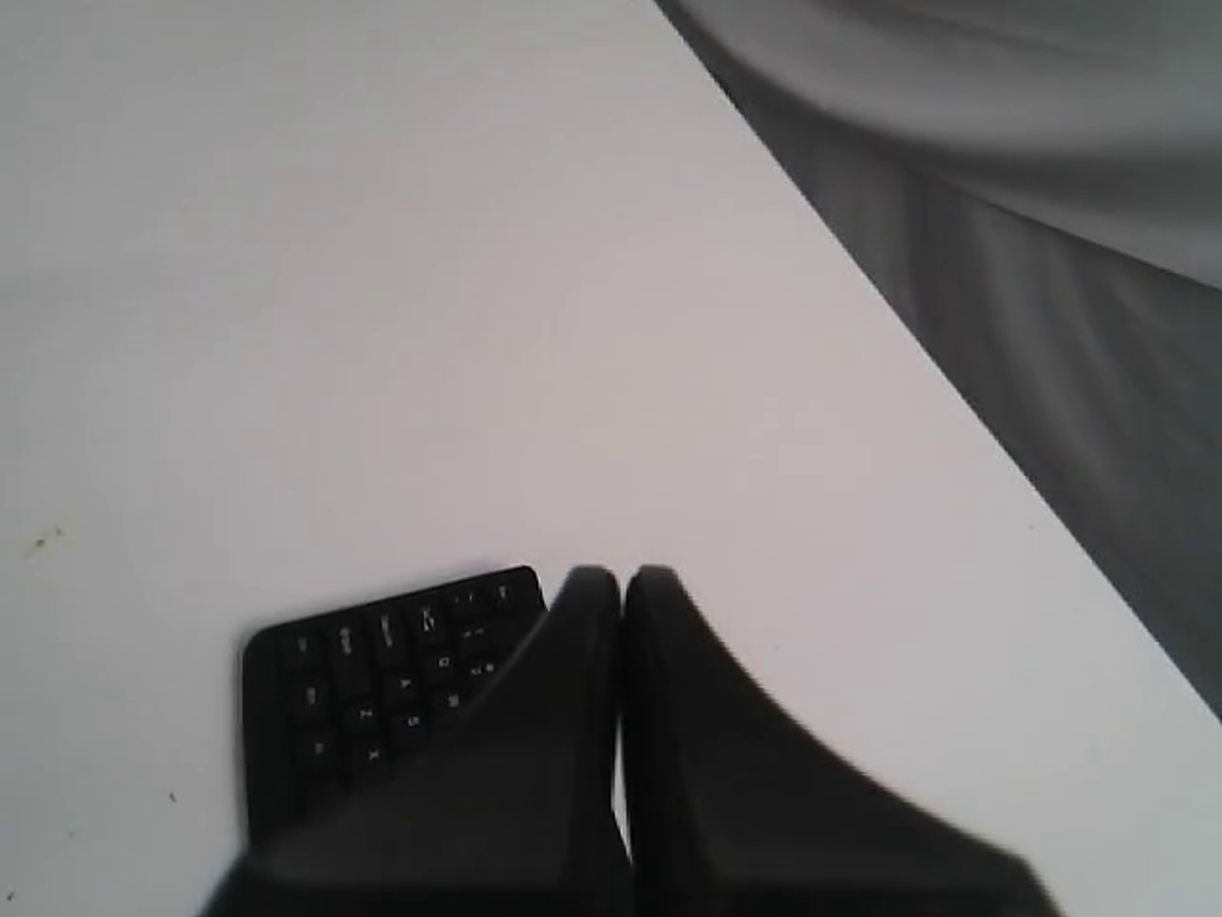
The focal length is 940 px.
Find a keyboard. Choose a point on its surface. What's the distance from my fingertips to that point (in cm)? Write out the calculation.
Where the fingertips would meet: at (621, 684), depth ≈ 12.0 cm
Keyboard: at (350, 688), depth ≈ 42.7 cm
Forward = object depth - fingertip depth = 42.7 - 12.0 = 30.7 cm
Right of the fingertips ≈ -11.9 cm
Down from the fingertips ≈ 8.8 cm
Distance = √(forward² + right² + down²) = √(30.7² + (-11.9)² + 8.8²) = 34.1 cm
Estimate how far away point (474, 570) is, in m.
0.500
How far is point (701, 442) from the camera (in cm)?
58.3
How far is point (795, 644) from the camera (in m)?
0.504
